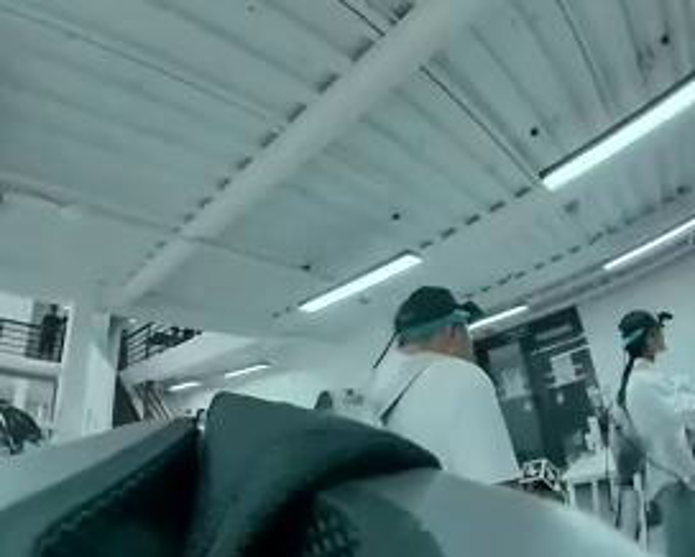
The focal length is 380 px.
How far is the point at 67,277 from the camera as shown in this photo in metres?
3.113

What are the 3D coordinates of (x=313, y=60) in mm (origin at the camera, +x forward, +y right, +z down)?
(1701, -114, -1042)

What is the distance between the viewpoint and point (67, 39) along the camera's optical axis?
1188mm

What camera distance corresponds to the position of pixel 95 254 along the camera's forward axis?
114.15 inches

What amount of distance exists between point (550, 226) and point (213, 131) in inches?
135.90

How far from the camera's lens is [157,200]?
2423 millimetres

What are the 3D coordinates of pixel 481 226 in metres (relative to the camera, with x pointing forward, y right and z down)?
(3.558, 1.206, -0.445)

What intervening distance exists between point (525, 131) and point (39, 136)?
3075 millimetres

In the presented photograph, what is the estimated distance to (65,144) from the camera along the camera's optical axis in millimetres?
1723

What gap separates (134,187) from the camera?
2242mm

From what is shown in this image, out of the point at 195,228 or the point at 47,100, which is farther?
the point at 195,228

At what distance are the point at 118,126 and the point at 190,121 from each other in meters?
0.411

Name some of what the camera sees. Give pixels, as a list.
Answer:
- black strap [218,509]

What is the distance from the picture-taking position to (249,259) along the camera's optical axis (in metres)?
3.428

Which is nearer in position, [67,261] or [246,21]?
[246,21]

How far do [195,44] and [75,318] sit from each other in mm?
2909

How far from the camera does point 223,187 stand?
96.33 inches

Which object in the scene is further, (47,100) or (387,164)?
(387,164)
